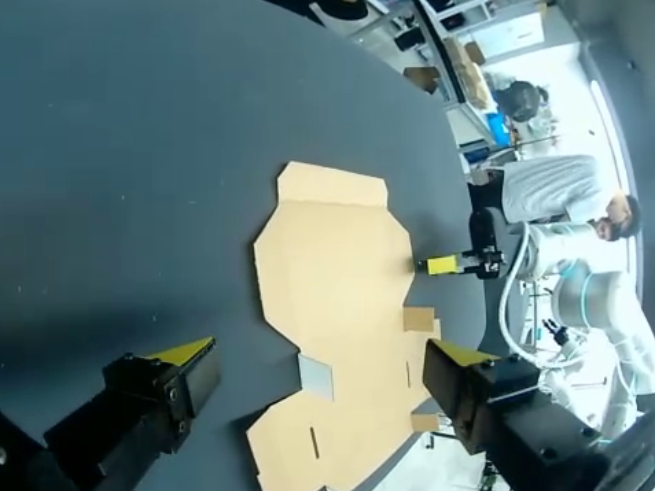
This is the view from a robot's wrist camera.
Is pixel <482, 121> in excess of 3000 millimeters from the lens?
Nope.
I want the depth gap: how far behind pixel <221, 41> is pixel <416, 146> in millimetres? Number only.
292
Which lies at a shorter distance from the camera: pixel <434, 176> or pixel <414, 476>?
pixel <434, 176>
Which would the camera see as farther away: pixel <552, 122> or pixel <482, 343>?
pixel <552, 122>
